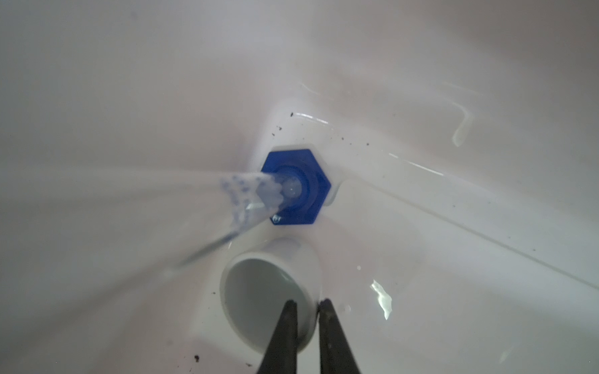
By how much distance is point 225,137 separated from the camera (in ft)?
0.44

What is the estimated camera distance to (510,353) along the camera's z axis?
12.3cm

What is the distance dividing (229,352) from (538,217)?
0.19m

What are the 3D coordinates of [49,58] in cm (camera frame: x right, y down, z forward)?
(-15.6, -7.6, 14.5)

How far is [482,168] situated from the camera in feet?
0.38

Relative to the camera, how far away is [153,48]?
136 millimetres

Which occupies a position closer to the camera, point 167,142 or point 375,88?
point 375,88

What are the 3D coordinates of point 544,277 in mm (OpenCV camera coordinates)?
(130, 45, 116)

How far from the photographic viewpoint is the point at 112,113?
14.3 cm

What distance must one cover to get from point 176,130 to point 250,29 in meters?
0.07

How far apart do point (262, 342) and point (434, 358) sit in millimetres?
103

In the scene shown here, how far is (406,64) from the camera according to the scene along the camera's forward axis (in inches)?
4.50

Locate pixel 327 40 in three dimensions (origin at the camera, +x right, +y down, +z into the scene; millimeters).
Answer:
(15, -74, 120)

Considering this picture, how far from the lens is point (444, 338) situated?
0.417 ft

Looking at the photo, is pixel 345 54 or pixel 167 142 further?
pixel 167 142

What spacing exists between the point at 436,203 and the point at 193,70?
0.508ft

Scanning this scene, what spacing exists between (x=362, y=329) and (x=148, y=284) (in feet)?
0.45

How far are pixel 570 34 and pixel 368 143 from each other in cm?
10.2

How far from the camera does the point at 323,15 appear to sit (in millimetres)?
120

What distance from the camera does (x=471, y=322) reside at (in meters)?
0.12
